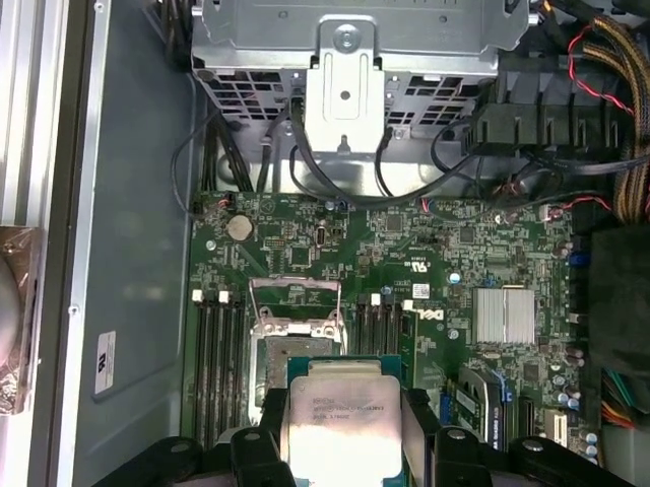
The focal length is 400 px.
Q: How far into the scene is the motherboard @ [488, 255], counting from the camera? Reply in plain English.
A: The motherboard @ [488, 255] sits about 32 centimeters away.
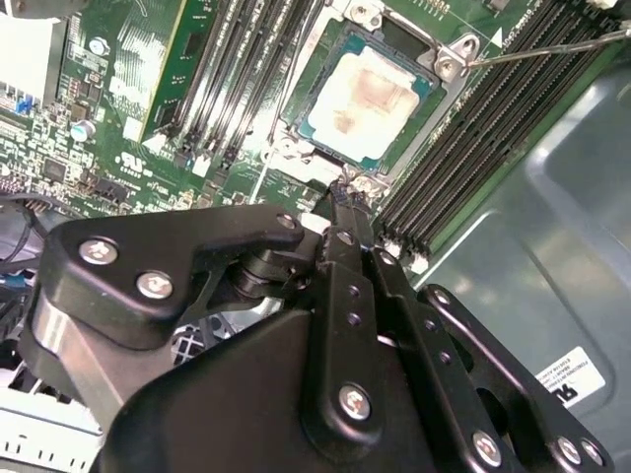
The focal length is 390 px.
Q: How far into the scene is point [150, 274], counting from the camera? Reply in plain English.
A: Point [150, 274] sits about 7 centimeters away.
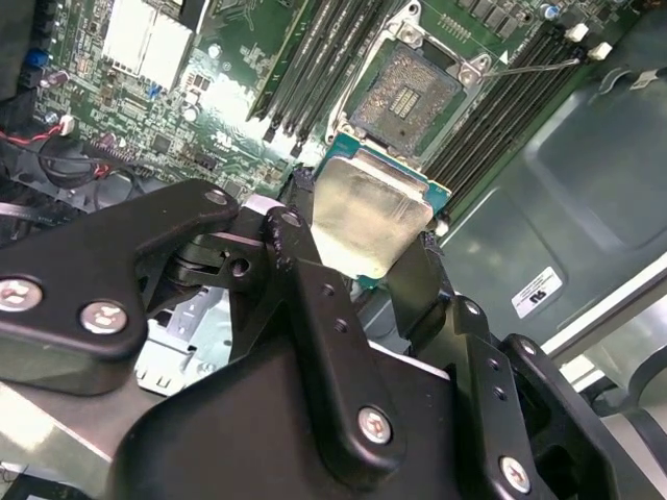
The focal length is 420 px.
Q: How far into the scene is the cpu @ [370, 214], counting from the camera? Reply in plain English.
A: The cpu @ [370, 214] sits about 14 centimeters away.
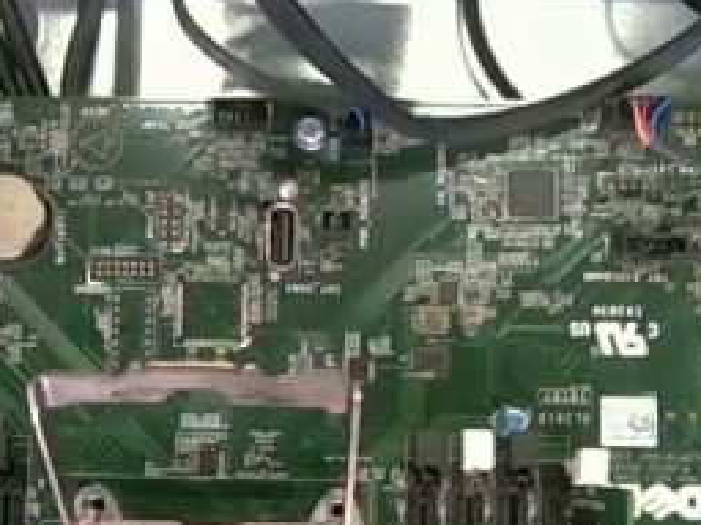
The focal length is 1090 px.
Q: How far into the scene is the cpu cover @ [195, 389], counting from the camera? Reply in plain English.
A: The cpu cover @ [195, 389] sits about 25 centimeters away.
